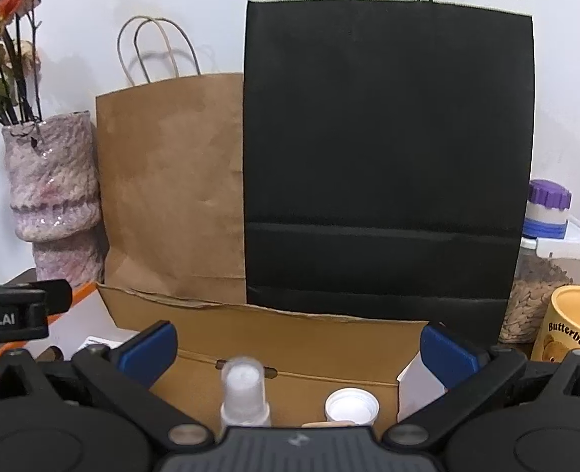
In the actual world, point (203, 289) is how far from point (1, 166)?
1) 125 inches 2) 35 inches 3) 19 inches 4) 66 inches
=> 3
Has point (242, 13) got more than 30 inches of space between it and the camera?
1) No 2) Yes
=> 1
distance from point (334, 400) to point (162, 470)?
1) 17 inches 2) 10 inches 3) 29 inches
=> 2
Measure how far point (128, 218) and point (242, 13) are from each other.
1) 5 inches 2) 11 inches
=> 2
